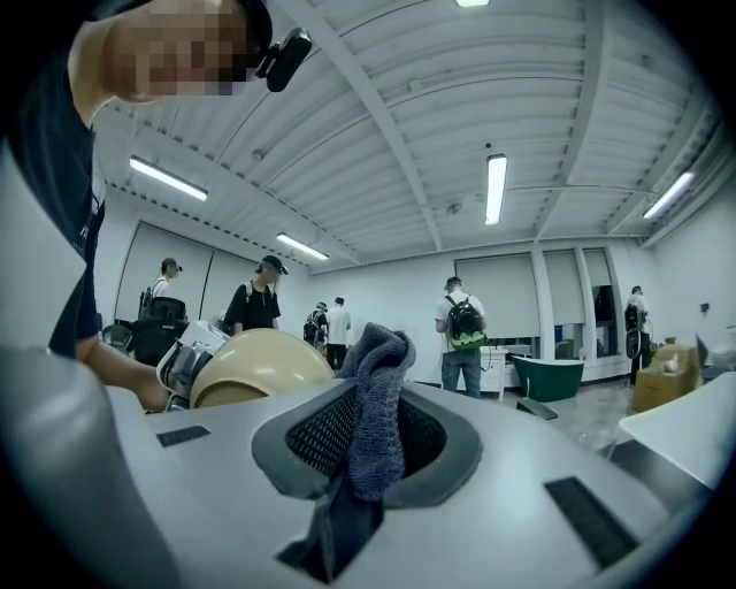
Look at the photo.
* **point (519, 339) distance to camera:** 8.4 ft.
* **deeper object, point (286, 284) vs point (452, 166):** Point (286, 284).
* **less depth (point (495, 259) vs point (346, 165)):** Point (346, 165).
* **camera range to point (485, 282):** 10.0 ft.
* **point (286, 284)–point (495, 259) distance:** 16.6 ft.
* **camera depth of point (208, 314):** 9.6 ft.
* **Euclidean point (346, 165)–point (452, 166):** 4.1 ft.
